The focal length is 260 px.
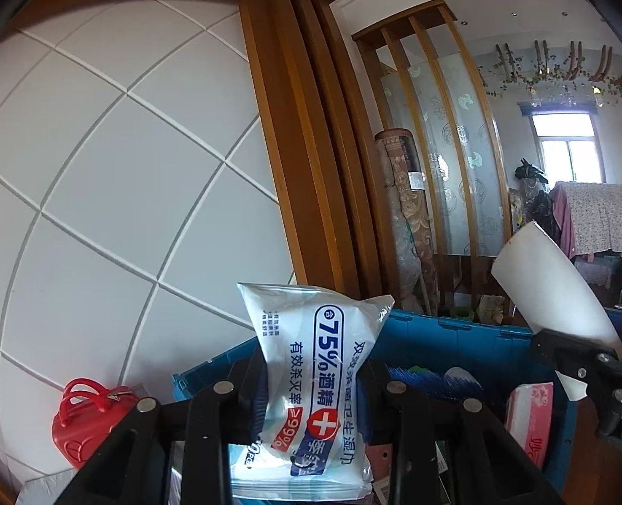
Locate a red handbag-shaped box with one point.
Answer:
[84,421]

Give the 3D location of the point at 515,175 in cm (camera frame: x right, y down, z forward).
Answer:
(281.0, -113.1, 262.4)

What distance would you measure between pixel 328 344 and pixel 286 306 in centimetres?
2.2

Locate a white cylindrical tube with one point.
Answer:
(548, 282)

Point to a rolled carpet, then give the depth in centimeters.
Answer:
[405,219], 119.5 centimeters

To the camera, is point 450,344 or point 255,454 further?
point 450,344

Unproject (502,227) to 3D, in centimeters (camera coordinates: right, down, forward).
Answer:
(101.9, -15.3, 110.7)

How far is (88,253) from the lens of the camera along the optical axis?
49.0cm

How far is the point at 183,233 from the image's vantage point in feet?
2.22

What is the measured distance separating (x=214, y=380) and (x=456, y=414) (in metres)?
0.48

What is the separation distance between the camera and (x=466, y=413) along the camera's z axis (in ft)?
0.18

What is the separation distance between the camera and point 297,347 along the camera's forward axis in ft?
0.31

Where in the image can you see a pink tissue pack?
(529, 421)

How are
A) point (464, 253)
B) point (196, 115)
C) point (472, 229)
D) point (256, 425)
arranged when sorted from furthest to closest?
1. point (464, 253)
2. point (472, 229)
3. point (196, 115)
4. point (256, 425)

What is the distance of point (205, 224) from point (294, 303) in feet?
2.30

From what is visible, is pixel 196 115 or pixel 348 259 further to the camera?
pixel 348 259

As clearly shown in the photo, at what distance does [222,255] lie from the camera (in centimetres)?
75.6

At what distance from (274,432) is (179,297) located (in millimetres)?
690

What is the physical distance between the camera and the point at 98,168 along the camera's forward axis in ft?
1.64

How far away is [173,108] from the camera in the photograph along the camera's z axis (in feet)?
2.06

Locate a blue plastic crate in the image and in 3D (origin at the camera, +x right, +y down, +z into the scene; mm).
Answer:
(456, 341), at (251, 149, 376)

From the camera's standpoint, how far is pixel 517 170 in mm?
2567
